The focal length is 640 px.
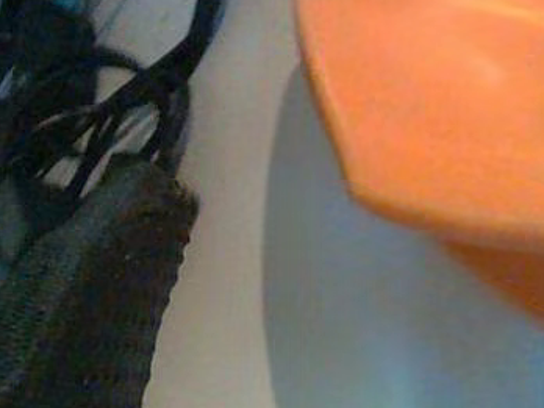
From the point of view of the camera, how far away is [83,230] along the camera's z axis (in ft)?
0.27

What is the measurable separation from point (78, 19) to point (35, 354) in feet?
1.38

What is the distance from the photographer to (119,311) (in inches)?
3.16

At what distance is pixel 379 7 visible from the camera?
0.494ft

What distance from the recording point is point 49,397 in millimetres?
66

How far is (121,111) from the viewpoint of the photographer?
368mm

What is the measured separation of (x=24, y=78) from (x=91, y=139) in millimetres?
79

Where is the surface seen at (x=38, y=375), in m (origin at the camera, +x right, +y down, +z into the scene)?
(-0.022, 0.016, 0.065)

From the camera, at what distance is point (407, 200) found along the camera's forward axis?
0.09 m

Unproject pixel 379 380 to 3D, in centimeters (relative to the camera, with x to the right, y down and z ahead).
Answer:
(3.4, 5.5, 20.0)

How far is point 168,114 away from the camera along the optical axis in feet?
1.09

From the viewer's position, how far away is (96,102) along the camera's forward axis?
401 mm

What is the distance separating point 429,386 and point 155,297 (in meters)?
0.12

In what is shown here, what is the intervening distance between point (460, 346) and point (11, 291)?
0.14 m

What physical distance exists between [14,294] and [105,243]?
0.01m

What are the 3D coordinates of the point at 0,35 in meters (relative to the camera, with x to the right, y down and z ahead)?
(-0.173, -0.109, 0.414)

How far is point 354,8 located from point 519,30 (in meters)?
0.04

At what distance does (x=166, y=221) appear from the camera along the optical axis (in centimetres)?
9.4
